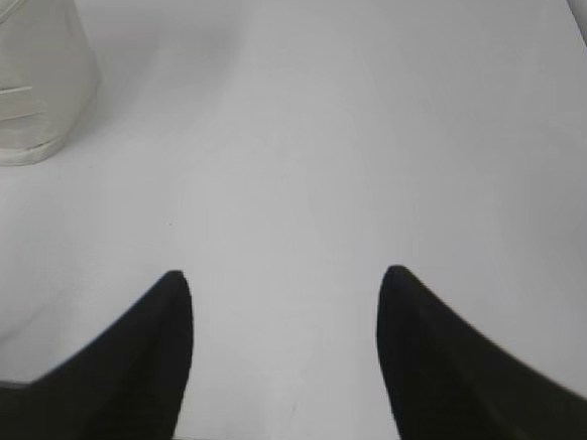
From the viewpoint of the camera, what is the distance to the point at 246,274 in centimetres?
35.2

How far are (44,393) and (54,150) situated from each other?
38.2 cm

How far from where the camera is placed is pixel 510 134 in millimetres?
443

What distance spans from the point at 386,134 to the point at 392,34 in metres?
0.158

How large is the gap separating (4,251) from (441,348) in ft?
1.187

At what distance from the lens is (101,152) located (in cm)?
42.0

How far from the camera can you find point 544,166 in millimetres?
420

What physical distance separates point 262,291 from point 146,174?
0.146m

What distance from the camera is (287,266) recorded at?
35.6 cm

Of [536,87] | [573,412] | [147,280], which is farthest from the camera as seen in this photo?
[536,87]

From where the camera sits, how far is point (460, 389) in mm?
73

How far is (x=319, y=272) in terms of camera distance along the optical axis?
1.161 feet

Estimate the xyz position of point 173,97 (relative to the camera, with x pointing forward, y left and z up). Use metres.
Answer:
(0.466, 0.113, 0.116)

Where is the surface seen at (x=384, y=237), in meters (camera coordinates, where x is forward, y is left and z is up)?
(0.373, -0.069, -0.013)

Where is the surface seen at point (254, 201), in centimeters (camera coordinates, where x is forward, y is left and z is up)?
(39.1, 3.1, 1.4)

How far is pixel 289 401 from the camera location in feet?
0.985

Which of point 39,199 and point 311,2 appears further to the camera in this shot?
point 311,2

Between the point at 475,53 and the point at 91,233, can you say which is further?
the point at 475,53

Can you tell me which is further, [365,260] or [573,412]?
[365,260]

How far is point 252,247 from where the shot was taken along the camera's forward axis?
366mm

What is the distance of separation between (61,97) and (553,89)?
1.457ft

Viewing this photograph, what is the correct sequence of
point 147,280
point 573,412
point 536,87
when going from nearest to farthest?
1. point 573,412
2. point 147,280
3. point 536,87

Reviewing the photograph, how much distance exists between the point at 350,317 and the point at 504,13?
1.408ft
